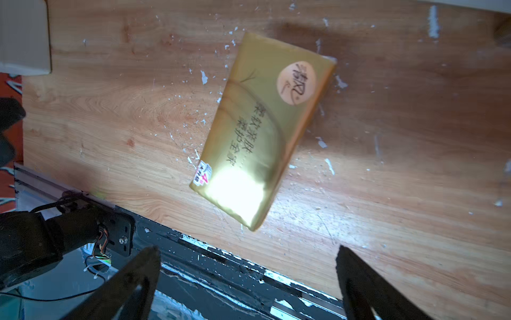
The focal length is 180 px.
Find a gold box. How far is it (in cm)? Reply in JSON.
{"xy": [265, 127], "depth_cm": 15.9}
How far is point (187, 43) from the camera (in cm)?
26.3
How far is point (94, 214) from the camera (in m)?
0.34
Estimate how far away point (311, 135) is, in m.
0.22
